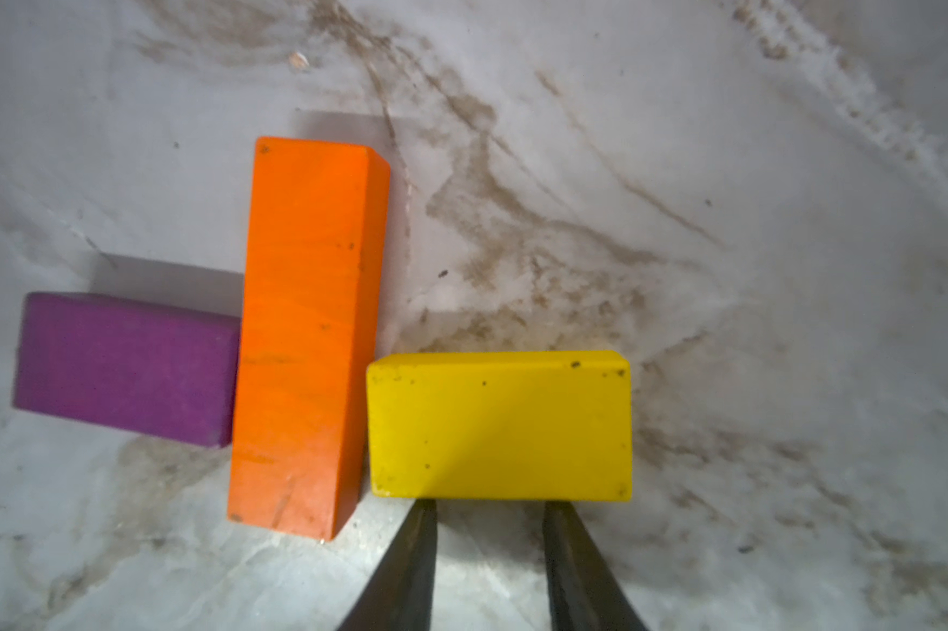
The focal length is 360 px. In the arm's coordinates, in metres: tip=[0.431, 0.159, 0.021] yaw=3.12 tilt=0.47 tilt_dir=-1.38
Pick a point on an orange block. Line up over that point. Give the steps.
Orange block: pixel (320, 183)
Where the gripper would land: (495, 504)
Offset right in the picture ≈ -0.040 m
Offset up in the picture ≈ 0.076 m
Picture right, in the arm's axes = (cos(yaw), sin(yaw)) = (cos(3.12), sin(3.12)) = (-1.000, 0.022)
Picture up, in the arm's axes = (-sin(yaw), cos(yaw)) = (-0.022, -1.000)
Move = offset right · picture right + offset up · picture up = -0.040 · (-1.000, 0.022) + 0.076 · (-0.022, -1.000) = (0.038, -0.077) m
Goal = tip + move = (0.431, 0.159) + (0.038, -0.077) = (0.469, 0.082) m
Length of the move = √(0.038² + (-0.077)²) = 0.086 m
Lined up before moving (within 0.02 m)? 0.086 ≥ 0.02, so no
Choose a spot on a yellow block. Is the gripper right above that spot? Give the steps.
Yellow block: pixel (508, 424)
Where the gripper would land: (495, 504)
Offset right in the picture ≈ 0.004 m
Offset up in the picture ≈ 0.025 m
Picture right, in the arm's axes = (cos(yaw), sin(yaw)) = (cos(3.12), sin(3.12)) = (-1.000, 0.022)
Picture up, in the arm's axes = (-sin(yaw), cos(yaw)) = (-0.022, -1.000)
Move = offset right · picture right + offset up · picture up = 0.004 · (-1.000, 0.022) + 0.025 · (-0.022, -1.000) = (-0.005, -0.025) m
Goal = tip + move = (0.431, 0.159) + (-0.005, -0.025) = (0.426, 0.134) m
Length of the move = √((-0.005)² + (-0.025)²) = 0.025 m
Lined up (within 0.02 m)? 0.025 ≥ 0.02, so no
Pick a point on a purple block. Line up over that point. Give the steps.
Purple block: pixel (122, 364)
Where the gripper would land: (495, 504)
Offset right in the picture ≈ -0.092 m
Offset up in the picture ≈ 0.036 m
Picture right, in the arm's axes = (cos(yaw), sin(yaw)) = (cos(3.12), sin(3.12)) = (-1.000, 0.022)
Picture up, in the arm's axes = (-sin(yaw), cos(yaw)) = (-0.022, -1.000)
Move = offset right · picture right + offset up · picture up = -0.092 · (-1.000, 0.022) + 0.036 · (-0.022, -1.000) = (0.091, -0.038) m
Goal = tip + move = (0.431, 0.159) + (0.091, -0.038) = (0.522, 0.121) m
Length of the move = √(0.091² + (-0.038)²) = 0.099 m
Lined up before moving (within 0.02 m)? 0.099 ≥ 0.02, so no
